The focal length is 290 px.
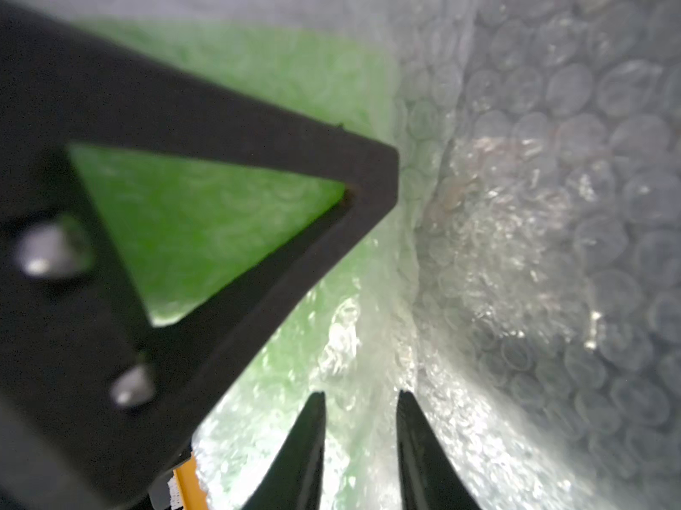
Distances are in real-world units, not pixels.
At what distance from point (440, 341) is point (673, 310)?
0.213 ft

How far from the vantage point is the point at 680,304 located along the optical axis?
2.20 inches

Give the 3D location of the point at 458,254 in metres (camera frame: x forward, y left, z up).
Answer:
(0.095, -0.040, 0.000)

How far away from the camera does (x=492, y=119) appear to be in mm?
76

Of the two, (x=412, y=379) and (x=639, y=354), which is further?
(x=412, y=379)

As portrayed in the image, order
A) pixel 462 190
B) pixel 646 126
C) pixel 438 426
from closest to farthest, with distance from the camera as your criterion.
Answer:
pixel 646 126 → pixel 462 190 → pixel 438 426

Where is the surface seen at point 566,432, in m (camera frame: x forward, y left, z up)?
(0.080, -0.066, -0.048)

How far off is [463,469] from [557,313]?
7.7 centimetres

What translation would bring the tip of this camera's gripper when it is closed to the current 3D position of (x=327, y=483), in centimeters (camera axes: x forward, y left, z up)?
(3.7, 1.2, -4.9)

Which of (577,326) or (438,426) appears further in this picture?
(438,426)

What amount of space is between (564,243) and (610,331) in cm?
2.2

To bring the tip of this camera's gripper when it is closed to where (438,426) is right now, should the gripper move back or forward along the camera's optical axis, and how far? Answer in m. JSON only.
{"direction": "forward", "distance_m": 0.023}

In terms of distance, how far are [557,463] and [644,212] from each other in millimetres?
73

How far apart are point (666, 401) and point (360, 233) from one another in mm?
80

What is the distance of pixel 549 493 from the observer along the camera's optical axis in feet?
0.290

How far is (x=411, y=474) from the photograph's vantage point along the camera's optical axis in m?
0.074

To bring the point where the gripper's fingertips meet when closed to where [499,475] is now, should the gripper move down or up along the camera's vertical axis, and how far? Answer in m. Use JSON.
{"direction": "down", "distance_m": 0.026}

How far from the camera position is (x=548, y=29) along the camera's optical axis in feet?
0.203

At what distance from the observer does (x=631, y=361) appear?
0.212 ft

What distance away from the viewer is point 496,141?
7.6 cm

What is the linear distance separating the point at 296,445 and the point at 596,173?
0.093 m

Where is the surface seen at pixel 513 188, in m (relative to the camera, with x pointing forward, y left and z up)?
(0.076, -0.048, 0.017)

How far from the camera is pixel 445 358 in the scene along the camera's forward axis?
10.9 centimetres

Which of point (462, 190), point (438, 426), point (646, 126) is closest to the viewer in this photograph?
point (646, 126)

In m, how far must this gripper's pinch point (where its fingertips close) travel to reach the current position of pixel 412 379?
0.038

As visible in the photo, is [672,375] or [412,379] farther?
[412,379]

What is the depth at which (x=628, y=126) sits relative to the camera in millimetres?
56
